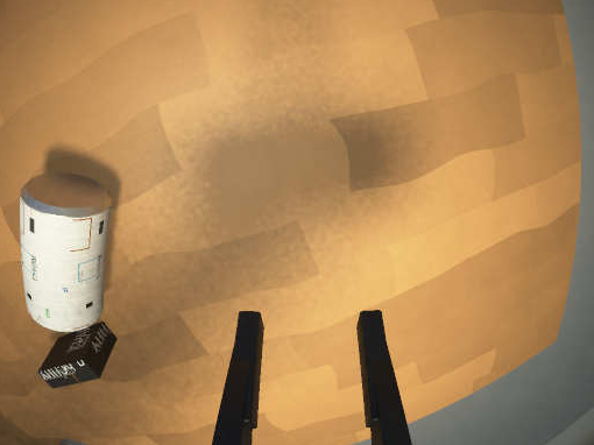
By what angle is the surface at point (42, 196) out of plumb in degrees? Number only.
1
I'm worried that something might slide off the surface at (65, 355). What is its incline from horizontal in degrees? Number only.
90
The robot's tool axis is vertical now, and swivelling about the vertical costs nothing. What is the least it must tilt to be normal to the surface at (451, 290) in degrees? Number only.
0
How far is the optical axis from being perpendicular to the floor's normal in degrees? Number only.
67
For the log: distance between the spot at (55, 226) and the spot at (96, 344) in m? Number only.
0.146
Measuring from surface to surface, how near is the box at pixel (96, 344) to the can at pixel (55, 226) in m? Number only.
0.038
